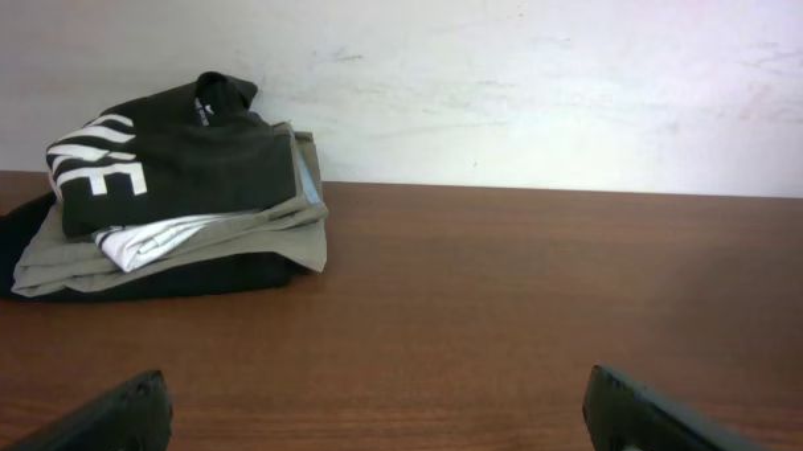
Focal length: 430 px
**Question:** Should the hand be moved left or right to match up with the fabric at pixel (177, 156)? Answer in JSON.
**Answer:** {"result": "left"}

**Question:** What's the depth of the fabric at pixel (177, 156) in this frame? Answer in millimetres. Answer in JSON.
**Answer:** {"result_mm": 421}

